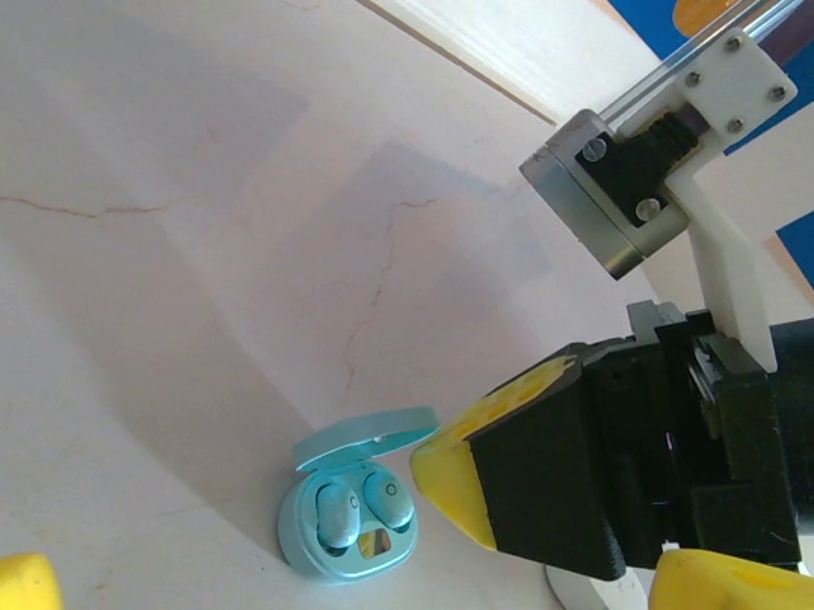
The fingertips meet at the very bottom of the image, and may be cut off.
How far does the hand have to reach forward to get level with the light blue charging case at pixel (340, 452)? ~102mm
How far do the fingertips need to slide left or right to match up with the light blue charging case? Left 3mm
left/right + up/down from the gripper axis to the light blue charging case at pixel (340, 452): Left 3mm / down 45mm
